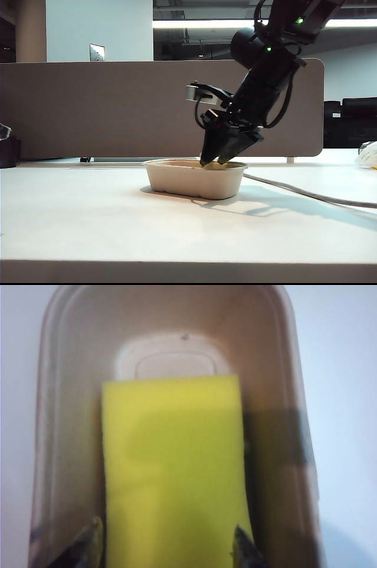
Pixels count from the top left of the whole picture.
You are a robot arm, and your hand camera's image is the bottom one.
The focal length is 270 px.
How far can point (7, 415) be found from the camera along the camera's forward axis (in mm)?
165

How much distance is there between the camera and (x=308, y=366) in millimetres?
161

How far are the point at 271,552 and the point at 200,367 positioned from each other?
10.3cm

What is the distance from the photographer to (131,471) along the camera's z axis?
0.119 metres

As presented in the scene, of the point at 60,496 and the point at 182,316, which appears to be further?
the point at 182,316

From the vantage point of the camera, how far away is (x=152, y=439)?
122mm

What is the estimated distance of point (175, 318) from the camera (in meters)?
0.156

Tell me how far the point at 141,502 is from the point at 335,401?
12.2cm

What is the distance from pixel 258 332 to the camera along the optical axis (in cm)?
12.8

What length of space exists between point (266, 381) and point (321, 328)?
7.4 cm

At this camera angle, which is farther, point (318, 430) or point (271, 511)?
point (318, 430)

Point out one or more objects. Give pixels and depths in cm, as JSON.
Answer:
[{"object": "yellow cleaning sponge", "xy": [174, 462], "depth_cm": 12.0}, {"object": "paper lunch box", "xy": [52, 432], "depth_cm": 11.4}]

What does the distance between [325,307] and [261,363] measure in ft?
0.259

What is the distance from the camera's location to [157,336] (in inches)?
6.36

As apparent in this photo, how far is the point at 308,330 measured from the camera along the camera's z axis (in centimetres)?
16.6

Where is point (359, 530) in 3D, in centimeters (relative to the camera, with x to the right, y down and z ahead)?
(8.9, 5.5, 14.3)

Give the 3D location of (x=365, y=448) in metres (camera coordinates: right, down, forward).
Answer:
(0.097, 0.013, 0.151)
